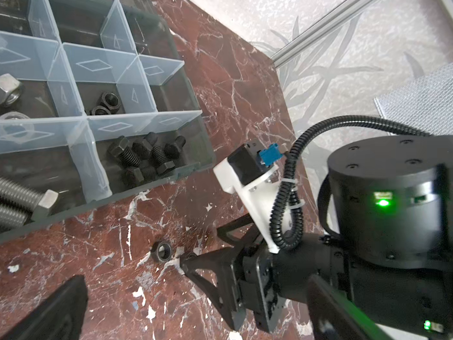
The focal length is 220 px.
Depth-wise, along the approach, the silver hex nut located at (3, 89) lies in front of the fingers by 4.6 in.
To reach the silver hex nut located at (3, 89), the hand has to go left.
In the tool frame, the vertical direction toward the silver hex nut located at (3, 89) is up.
